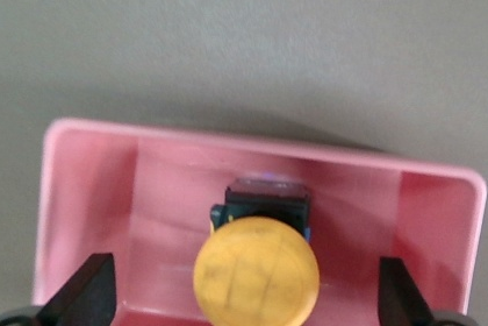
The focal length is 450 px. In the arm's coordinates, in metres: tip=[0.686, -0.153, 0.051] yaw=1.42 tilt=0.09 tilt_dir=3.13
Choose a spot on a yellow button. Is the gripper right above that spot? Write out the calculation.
Yellow button: pixel (255, 277)
Where the gripper would land: (251, 268)
Gap right in the picture ≈ 0.003 m
Gap up in the picture ≈ 0.008 m
Picture right, in the arm's axes = (cos(yaw), sin(yaw)) = (cos(1.42), sin(1.42)) = (0.150, 0.989)
Picture up, in the arm's axes = (-sin(yaw), cos(yaw)) = (-0.989, 0.150)
Move = gap right · picture right + gap up · picture up = 0.003 · (0.150, 0.989) + 0.008 · (-0.989, 0.150) = (-0.007, 0.004) m
Target = tip + move = (0.686, -0.153) + (-0.007, 0.004) = (0.679, -0.149) m
Length of the move = √((-0.007)² + 0.004²) = 0.008 m
Lined up (within 0.02 m)? 0.008 < 0.02, so yes
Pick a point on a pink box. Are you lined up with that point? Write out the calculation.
Pink box: pixel (80, 172)
Where the gripper would land: (251, 268)
Gap right in the picture ≈ -0.062 m
Gap up in the picture ≈ 0.035 m
Picture right, in the arm's axes = (cos(yaw), sin(yaw)) = (cos(1.42), sin(1.42)) = (0.150, 0.989)
Picture up, in the arm's axes = (-sin(yaw), cos(yaw)) = (-0.989, 0.150)
Move = gap right · picture right + gap up · picture up = -0.062 · (0.150, 0.989) + 0.035 · (-0.989, 0.150) = (-0.044, -0.056) m
Target = tip + move = (0.686, -0.153) + (-0.044, -0.056) = (0.642, -0.209) m
Length of the move = √((-0.044)² + (-0.056)²) = 0.071 m
Lined up (within 0.02 m)? 0.071 ≥ 0.02, so no
